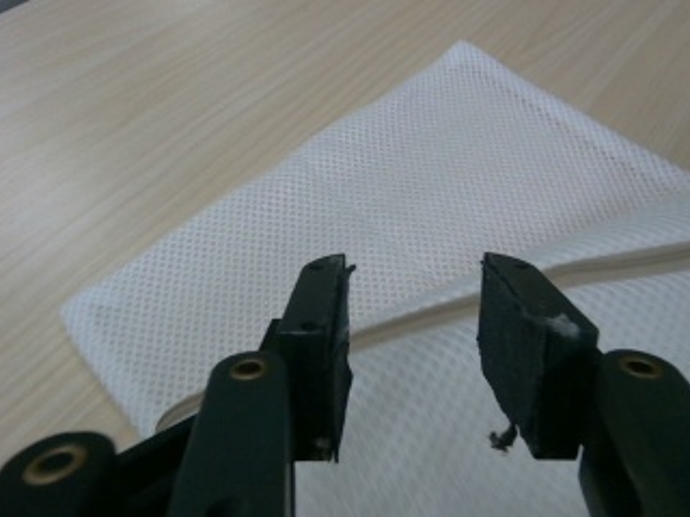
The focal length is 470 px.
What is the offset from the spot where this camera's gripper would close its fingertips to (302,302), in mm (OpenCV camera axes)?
(-25, 2, -27)

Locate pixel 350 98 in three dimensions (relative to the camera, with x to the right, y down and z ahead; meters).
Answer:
(0.004, -0.103, 0.300)

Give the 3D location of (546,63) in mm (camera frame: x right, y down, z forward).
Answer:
(139, -135, 312)

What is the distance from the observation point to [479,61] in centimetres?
31.4

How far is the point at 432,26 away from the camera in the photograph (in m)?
0.34

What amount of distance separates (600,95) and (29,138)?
35.7 cm

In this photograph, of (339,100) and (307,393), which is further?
(339,100)

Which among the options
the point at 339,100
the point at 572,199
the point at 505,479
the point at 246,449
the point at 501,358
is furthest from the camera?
the point at 339,100

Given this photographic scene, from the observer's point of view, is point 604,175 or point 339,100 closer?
point 604,175

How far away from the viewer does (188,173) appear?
26.9 cm

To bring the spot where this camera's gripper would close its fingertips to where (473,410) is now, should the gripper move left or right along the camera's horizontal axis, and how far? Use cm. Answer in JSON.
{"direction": "right", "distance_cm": 3.2}

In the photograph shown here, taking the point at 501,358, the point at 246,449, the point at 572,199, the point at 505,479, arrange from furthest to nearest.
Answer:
the point at 572,199, the point at 505,479, the point at 501,358, the point at 246,449

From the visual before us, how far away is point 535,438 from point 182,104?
0.29 m

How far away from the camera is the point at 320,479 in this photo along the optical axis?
0.586 ft

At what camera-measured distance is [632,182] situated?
245 mm

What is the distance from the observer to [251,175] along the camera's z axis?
265mm

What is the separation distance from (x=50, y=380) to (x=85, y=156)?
0.14 meters

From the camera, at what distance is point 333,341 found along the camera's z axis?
79 millimetres

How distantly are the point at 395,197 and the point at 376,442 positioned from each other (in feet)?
0.42

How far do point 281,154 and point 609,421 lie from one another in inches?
9.44

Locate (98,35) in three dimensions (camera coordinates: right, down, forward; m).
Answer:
(-0.180, -0.164, 0.351)

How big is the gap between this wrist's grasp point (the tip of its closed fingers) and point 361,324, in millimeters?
96

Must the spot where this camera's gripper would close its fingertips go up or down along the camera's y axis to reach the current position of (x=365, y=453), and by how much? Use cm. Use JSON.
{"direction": "down", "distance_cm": 6.9}

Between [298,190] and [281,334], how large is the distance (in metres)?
0.19

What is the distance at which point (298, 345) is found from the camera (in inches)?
2.96

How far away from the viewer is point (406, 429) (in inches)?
7.11
